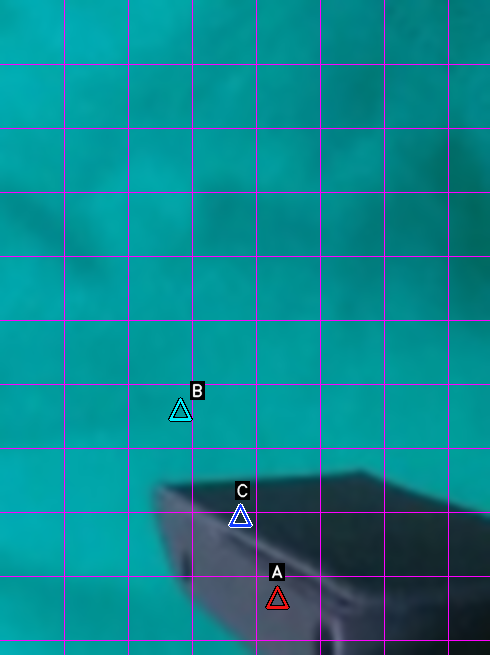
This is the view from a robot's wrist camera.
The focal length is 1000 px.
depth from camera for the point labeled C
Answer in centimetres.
9.3
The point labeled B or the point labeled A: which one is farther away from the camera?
point labeled B
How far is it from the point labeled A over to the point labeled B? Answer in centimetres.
9.0
